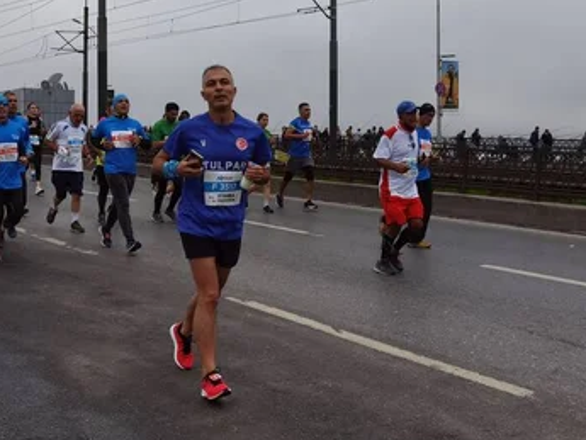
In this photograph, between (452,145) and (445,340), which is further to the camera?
(452,145)

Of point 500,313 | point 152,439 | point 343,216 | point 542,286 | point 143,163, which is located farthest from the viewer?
point 143,163

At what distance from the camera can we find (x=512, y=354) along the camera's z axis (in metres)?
6.21

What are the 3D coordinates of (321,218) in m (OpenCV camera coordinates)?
(0.50, -0.03, 15.60)

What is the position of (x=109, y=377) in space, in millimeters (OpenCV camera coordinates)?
(-1137, 979, 5571)

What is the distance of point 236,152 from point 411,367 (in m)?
1.81

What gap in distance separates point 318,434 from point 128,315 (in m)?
3.13

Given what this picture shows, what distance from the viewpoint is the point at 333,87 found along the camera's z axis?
91.9 ft

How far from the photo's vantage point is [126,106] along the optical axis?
11.0 metres

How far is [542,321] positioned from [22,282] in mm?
4865

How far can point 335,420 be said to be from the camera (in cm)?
482

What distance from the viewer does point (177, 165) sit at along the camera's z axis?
517 cm

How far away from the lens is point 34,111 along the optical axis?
1693 centimetres

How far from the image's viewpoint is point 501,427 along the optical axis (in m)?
4.73

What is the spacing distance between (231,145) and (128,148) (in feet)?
20.0

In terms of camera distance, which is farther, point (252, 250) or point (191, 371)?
point (252, 250)

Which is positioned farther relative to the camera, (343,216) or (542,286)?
(343,216)

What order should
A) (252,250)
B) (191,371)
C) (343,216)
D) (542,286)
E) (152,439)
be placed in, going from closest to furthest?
(152,439)
(191,371)
(542,286)
(252,250)
(343,216)

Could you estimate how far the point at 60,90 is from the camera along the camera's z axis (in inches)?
2206

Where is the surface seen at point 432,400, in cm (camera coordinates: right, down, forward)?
(79, 103, 516)

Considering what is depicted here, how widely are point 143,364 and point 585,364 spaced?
290 cm

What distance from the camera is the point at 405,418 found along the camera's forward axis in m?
4.84

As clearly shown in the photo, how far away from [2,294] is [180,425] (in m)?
3.99
